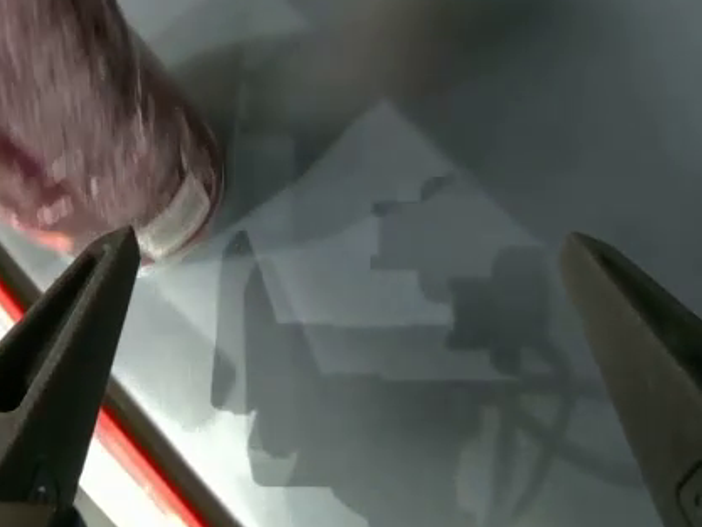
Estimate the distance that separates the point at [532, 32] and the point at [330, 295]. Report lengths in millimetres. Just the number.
141

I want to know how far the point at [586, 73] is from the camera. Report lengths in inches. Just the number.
9.2

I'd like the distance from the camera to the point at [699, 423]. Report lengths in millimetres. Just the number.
81

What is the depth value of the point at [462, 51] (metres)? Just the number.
0.234

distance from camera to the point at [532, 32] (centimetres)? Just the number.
23.7

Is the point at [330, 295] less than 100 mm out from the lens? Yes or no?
no

